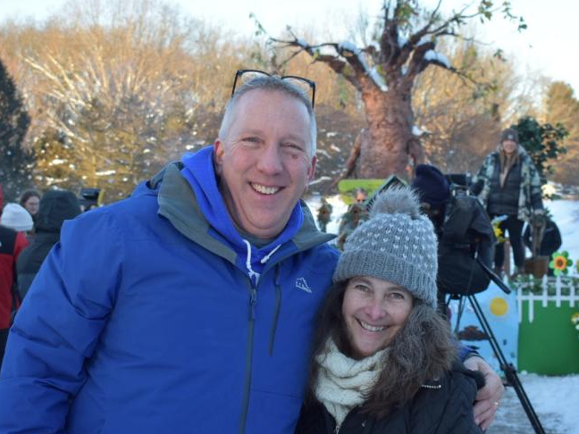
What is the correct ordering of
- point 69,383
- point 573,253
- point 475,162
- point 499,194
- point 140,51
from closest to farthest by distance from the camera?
point 69,383, point 499,194, point 573,253, point 475,162, point 140,51

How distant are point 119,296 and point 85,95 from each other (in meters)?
38.8

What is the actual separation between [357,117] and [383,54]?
19.7 metres

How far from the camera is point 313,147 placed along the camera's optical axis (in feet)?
7.12

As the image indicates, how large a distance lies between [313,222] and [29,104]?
43947mm

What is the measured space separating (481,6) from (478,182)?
8.24 feet

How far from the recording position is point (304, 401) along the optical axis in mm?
2122

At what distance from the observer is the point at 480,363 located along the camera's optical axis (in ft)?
7.70

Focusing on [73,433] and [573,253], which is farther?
[573,253]

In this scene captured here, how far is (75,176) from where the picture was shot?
31110 mm

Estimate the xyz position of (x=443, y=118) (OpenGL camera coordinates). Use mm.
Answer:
(6344, 4061, -28706)

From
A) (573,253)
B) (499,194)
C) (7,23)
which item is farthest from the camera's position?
(7,23)

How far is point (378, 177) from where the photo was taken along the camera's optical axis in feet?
33.7

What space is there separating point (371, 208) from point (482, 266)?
2.50 m

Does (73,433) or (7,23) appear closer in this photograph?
(73,433)

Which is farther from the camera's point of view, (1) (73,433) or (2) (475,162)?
(2) (475,162)

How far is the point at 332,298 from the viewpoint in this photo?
2166 mm

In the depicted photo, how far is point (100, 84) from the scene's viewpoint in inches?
1502

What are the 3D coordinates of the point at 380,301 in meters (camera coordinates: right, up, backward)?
(0.28, -0.26, -2.17)

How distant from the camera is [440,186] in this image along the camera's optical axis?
4636 mm

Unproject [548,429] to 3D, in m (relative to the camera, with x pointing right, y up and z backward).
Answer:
(2.27, -1.87, -6.08)

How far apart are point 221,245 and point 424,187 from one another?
292cm

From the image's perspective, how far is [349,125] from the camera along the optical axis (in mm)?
30472
